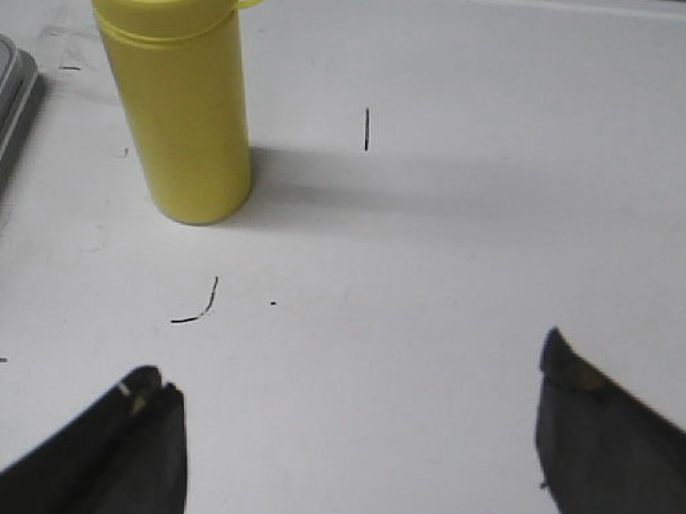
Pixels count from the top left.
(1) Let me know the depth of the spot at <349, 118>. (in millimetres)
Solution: It's 454 mm away.
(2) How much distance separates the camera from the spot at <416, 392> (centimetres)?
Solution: It's 36.0 cm away.
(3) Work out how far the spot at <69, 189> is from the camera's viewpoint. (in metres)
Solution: Estimated at 0.406 m.
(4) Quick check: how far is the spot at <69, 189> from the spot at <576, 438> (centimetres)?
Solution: The distance is about 37.4 cm.
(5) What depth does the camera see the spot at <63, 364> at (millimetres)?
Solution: Around 352 mm.
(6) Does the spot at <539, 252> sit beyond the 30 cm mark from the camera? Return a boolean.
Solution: True
